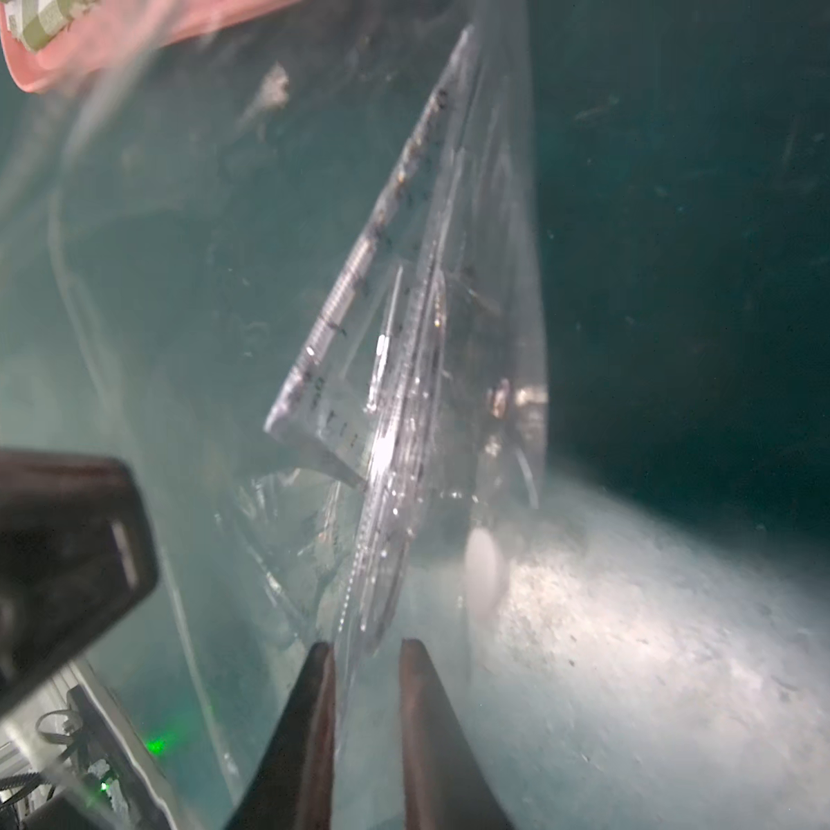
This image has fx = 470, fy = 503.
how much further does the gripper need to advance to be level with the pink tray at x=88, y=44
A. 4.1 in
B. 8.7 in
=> B
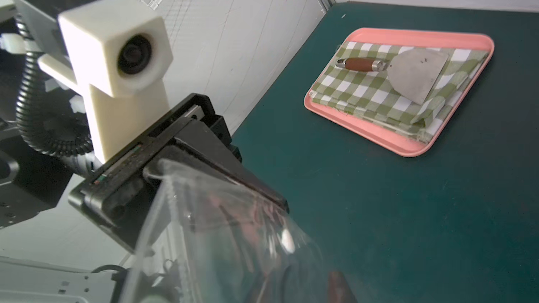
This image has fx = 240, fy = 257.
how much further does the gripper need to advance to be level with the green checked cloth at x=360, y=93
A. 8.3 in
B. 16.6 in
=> B
